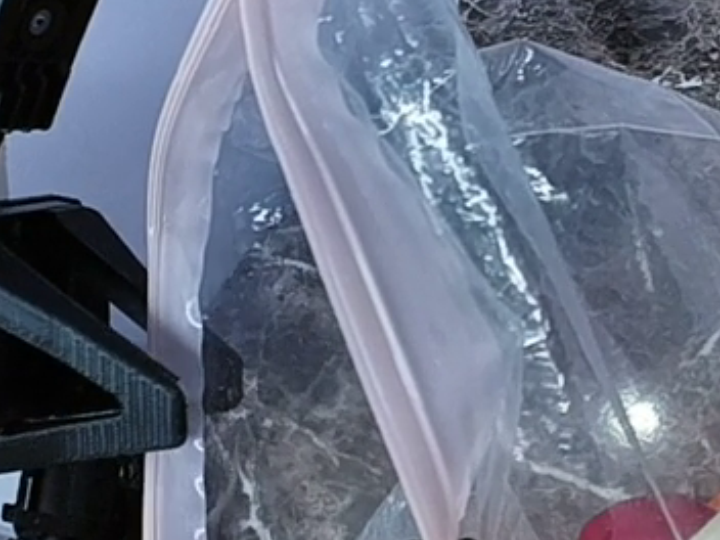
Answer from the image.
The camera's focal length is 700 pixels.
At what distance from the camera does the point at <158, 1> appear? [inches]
22.6 in.
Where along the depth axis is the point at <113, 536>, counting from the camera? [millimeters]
446 mm.
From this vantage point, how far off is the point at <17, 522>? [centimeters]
41.2 cm.
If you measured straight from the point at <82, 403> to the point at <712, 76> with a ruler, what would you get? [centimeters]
45.0 cm.
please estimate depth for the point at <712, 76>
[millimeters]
437 mm.
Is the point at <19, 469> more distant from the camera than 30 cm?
Nope.
